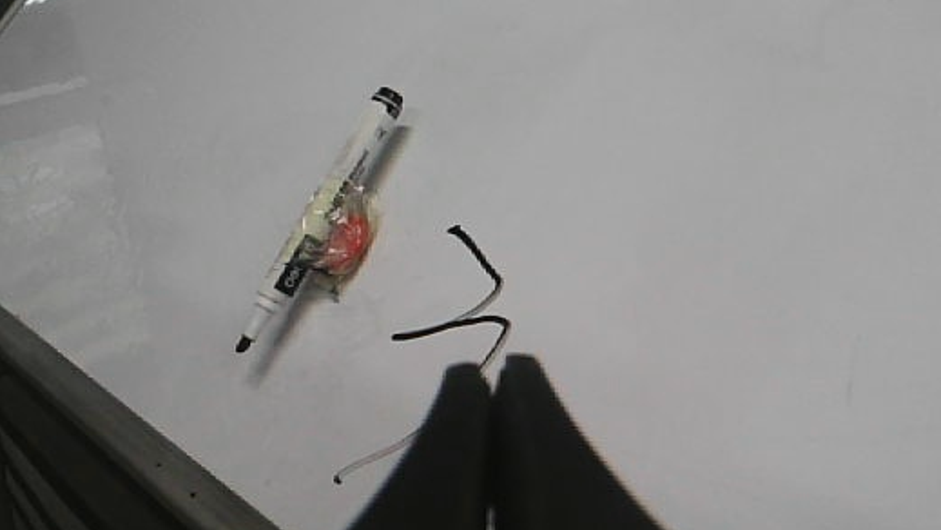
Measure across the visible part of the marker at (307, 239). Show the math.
Real span ≈ 14.3 cm
Opposite edges: (240, 351), (396, 93)
Apparent span = √((396 - 240)² + (351 - 93)²) = 301 px
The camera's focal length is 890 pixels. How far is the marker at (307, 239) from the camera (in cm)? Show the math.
Depth = focal length · real span / apparent span = 890 · 14.3 / 301 = 42.3 cm
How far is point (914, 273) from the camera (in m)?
0.28
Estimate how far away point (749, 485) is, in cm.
27.2
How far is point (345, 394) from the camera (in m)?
0.38
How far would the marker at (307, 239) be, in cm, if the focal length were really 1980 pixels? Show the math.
Depth = focal length · real span / apparent span = 1980 · 14.3 / 301 = 94.1 cm
